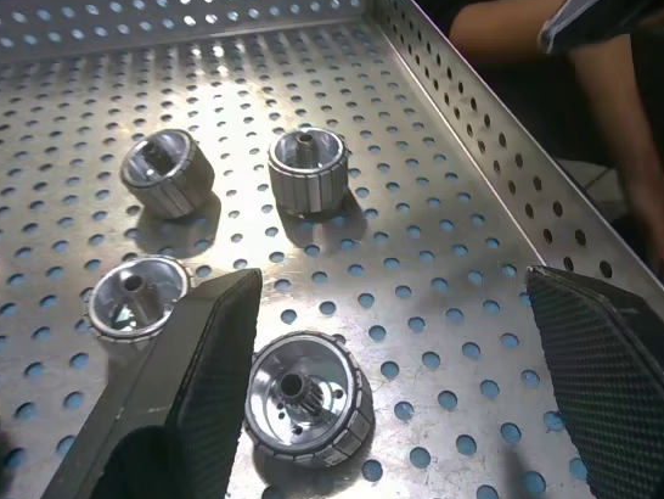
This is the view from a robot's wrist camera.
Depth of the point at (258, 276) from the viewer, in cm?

Around 10.6 cm

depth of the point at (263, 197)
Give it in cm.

Around 22.7 cm

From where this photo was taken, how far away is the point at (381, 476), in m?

Around 0.145 m

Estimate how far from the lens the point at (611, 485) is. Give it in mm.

Around 73 mm

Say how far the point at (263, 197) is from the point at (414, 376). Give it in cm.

Around 11.0 cm

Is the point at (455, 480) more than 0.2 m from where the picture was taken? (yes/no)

No

